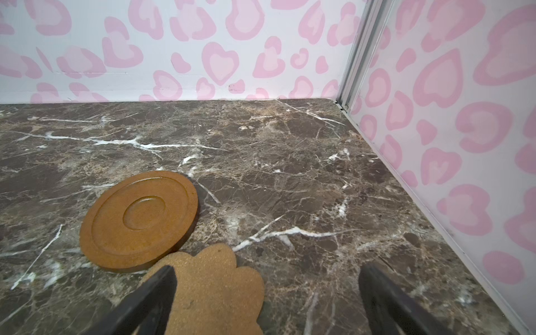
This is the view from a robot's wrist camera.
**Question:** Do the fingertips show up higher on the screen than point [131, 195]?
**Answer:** No.

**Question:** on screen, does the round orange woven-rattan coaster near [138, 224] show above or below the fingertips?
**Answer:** In the camera image, the round orange woven-rattan coaster near [138, 224] is above the fingertips.

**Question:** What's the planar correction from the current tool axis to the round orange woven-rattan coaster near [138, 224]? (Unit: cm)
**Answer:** To line the gripper up with the round orange woven-rattan coaster near [138, 224] in its own frame, it should move 12.9 centimeters left and 4.7 centimeters down.

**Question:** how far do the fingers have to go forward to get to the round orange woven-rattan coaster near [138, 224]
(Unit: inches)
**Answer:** Roughly 3.4 inches.

